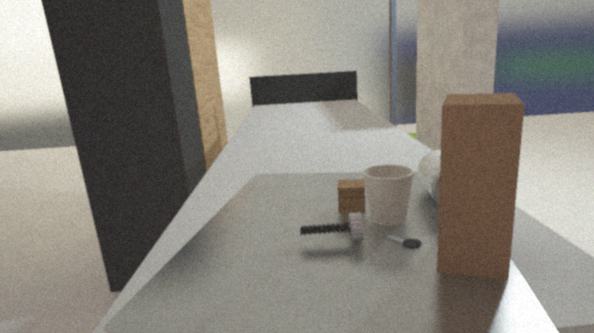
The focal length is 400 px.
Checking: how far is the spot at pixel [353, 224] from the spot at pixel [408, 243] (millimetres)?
77 mm.
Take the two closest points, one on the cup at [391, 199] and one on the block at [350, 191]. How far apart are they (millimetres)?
10 mm.
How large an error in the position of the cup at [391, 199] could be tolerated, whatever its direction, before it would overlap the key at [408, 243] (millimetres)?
38 mm.
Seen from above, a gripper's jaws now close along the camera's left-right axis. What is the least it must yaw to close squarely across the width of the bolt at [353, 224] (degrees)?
88°.
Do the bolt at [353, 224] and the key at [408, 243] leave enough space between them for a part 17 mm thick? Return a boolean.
True
